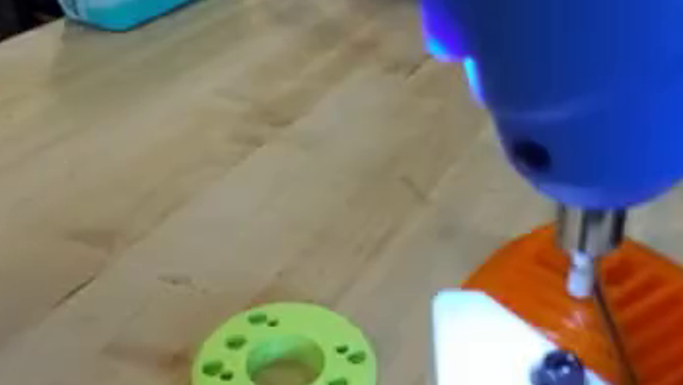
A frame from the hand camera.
Operator: Could you figure out which of the spot at [384, 115] and the perforated disc at [287, 378] is farther away?
Robot: spot at [384, 115]
Operator: Could you figure out which of the spot at [63, 175] and the spot at [191, 63] is farther away?
Robot: spot at [191, 63]
Operator: Could you figure out which of the spot at [613, 0] and the spot at [24, 242] is farther away?
Robot: spot at [24, 242]
Operator: Could you figure out which of the spot at [32, 74] and the spot at [318, 384] is farther away?
Robot: spot at [32, 74]
Operator: Say how far the spot at [63, 175] is from the spot at [613, 0]. Report lengths in inches.
Robot: 21.0
